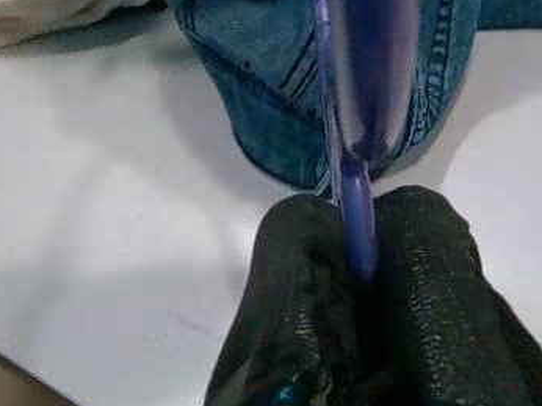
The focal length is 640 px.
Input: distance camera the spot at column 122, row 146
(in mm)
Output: It's about 282 millimeters away.
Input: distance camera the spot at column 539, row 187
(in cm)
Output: 24.3 centimeters.
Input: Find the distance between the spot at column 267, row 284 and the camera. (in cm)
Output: Its depth is about 7.1 centimeters.
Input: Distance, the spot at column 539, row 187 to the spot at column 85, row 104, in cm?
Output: Best guess: 20.8 centimeters.
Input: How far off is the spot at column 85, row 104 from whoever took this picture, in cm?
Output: The camera is 30.5 centimeters from the spot at column 85, row 104.
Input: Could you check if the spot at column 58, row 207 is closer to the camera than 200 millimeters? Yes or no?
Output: no
